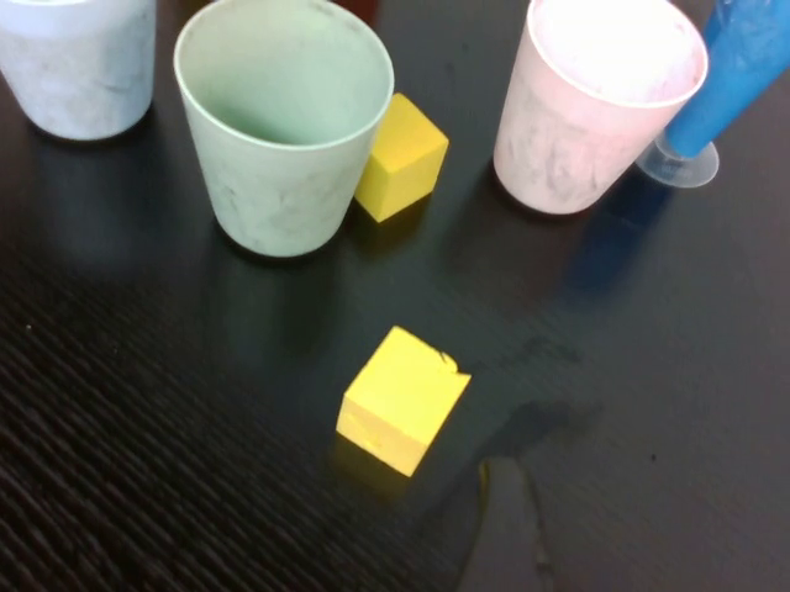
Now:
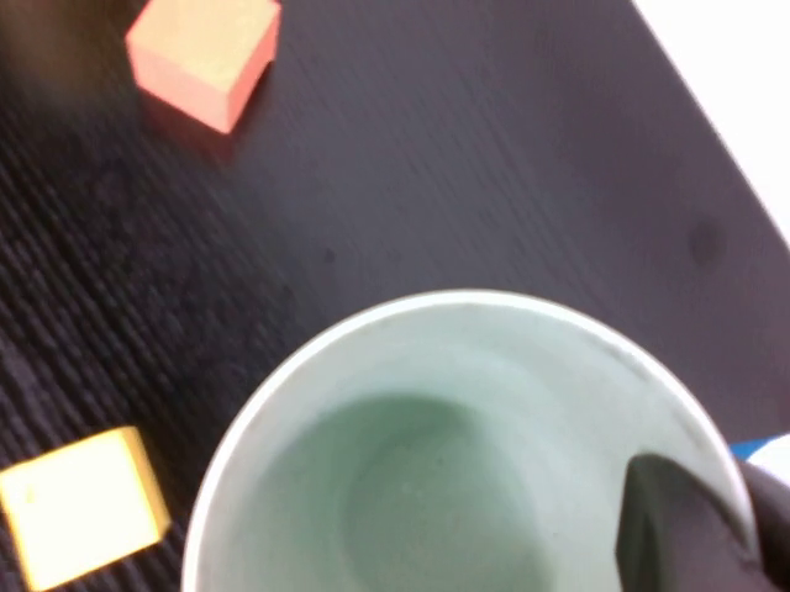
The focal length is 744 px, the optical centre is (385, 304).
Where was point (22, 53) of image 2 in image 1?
out of view
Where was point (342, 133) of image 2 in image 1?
out of view
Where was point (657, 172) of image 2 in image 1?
out of view
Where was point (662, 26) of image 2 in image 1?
out of view
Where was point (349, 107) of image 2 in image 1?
out of view
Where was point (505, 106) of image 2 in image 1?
out of view
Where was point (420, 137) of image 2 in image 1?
out of view
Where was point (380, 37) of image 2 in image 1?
out of view
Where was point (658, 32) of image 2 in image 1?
out of view
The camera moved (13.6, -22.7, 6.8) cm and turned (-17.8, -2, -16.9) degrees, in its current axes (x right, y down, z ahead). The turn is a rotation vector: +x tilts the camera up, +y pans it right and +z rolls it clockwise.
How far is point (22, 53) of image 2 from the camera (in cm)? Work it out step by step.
Same point in image 1: out of view, so can't triangulate
Depth by eye ≈ 28.5 cm
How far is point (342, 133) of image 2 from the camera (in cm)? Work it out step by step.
Same point in image 1: out of view, so can't triangulate
Depth by eye ≈ 31.1 cm
